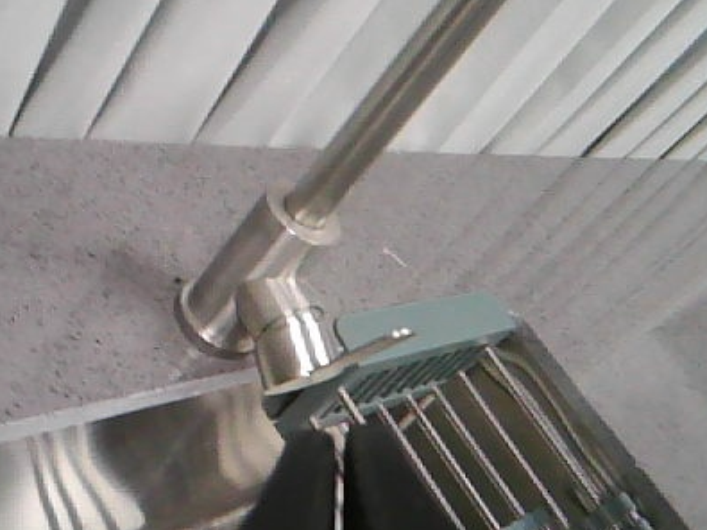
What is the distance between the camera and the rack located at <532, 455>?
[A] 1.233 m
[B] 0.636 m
[B]
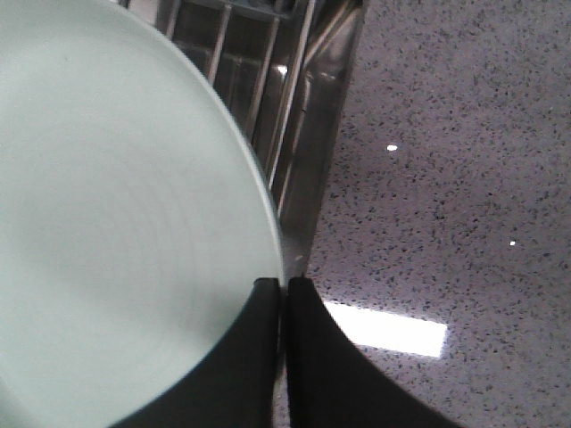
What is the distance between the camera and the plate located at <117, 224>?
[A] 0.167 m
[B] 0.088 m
[A]
